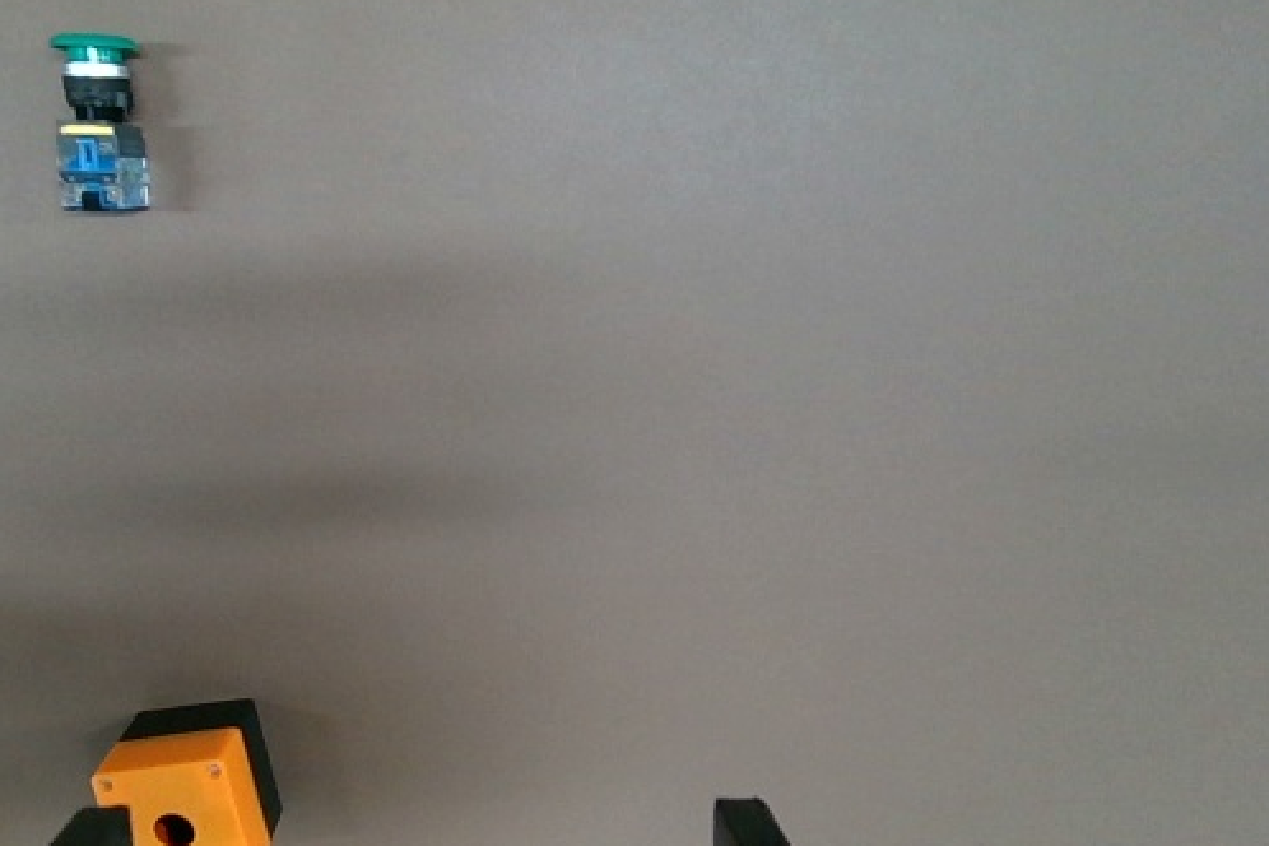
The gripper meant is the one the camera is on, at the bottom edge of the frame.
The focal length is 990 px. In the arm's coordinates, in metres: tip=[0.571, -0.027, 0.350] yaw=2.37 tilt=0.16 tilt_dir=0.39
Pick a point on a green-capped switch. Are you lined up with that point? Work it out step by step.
Green-capped switch: at (98, 123)
Spot straight below the gripper: (504, 398)
Gap right in the image ≈ -0.183 m
Gap up in the image ≈ 0.136 m
Image right, in the arm's axes = (cos(yaw), sin(yaw)) = (cos(2.37), sin(2.37)) = (-0.717, 0.697)
Image up, in the arm's axes = (-sin(yaw), cos(yaw)) = (-0.697, -0.717)
Move = gap right × image right + gap up × image up = -0.183 × (-0.717, 0.697) + 0.136 × (-0.697, -0.717) = (0.036, -0.225) m
Goal = tip + move = (0.571, -0.027) + (0.036, -0.225) = (0.607, -0.252) m
Length of the move = √(0.036² + (-0.225)²) = 0.228 m
Lined up (within 0.02 m)? 0.228 ≥ 0.02, so no
